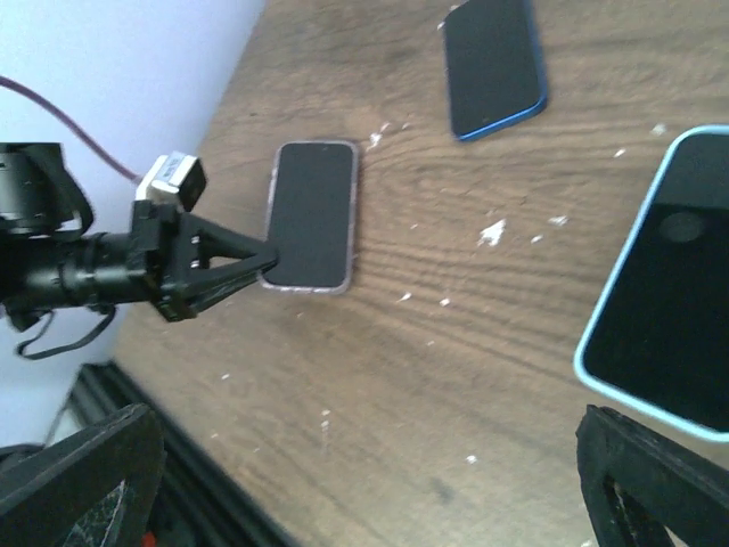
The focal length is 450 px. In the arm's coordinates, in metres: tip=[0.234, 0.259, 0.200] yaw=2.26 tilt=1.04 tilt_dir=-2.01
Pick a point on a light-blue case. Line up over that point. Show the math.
Light-blue case: pixel (702, 432)
Going straight down, the gripper lands at: (578, 469)
Error right in the image ~ 0.057 m
Error up in the image ~ 0.013 m
Image right, in the arm's axes = (cos(yaw), sin(yaw)) = (cos(2.26), sin(2.26)) = (-0.636, 0.772)
Image up, in the arm's axes = (-sin(yaw), cos(yaw)) = (-0.772, -0.636)
Move = error right * image right + error up * image up = 0.057 * (-0.636, 0.772) + 0.013 * (-0.772, -0.636) = (-0.046, 0.036) m
Goal = tip + move = (0.234, 0.259) + (-0.046, 0.036) = (0.188, 0.295) m
Distance to move = sqrt((-0.046)**2 + 0.036**2) = 0.058 m
Lined up already (within 0.02 m)? 0.058 >= 0.02, so no
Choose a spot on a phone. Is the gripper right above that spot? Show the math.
Phone: pixel (497, 80)
Going straight down, the gripper lands at: (578, 469)
Error right in the image ~ -0.002 m
Error up in the image ~ 0.268 m
Image right, in the arm's axes = (cos(yaw), sin(yaw)) = (cos(2.26), sin(2.26)) = (-0.636, 0.772)
Image up, in the arm's axes = (-sin(yaw), cos(yaw)) = (-0.772, -0.636)
Move = error right * image right + error up * image up = -0.002 * (-0.636, 0.772) + 0.268 * (-0.772, -0.636) = (-0.206, -0.172) m
Goal = tip + move = (0.234, 0.259) + (-0.206, -0.172) = (0.028, 0.087) m
Distance to move = sqrt((-0.206)**2 + (-0.172)**2) = 0.268 m
Lined up (within 0.02 m)? 0.268 >= 0.02, so no
